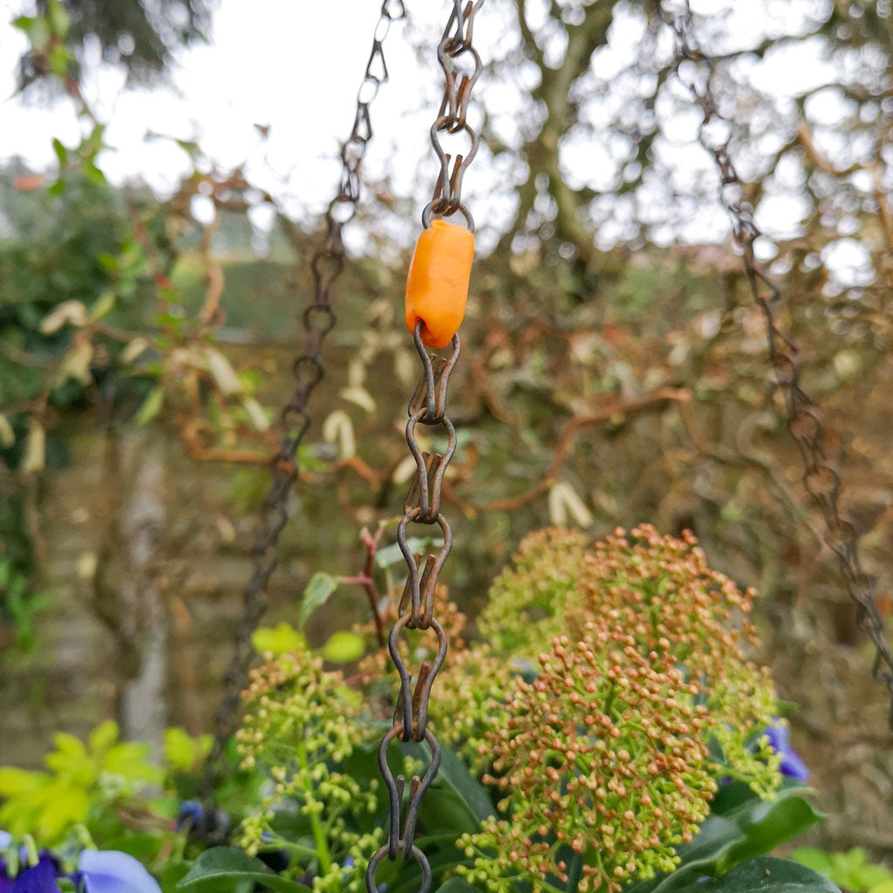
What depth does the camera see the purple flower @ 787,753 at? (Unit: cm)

28.6 cm

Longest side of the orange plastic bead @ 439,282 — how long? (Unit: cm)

2.7 cm

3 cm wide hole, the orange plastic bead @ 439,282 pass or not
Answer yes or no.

Yes

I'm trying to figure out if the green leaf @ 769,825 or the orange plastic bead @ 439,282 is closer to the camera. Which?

The orange plastic bead

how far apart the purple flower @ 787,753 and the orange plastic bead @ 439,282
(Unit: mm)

198 mm

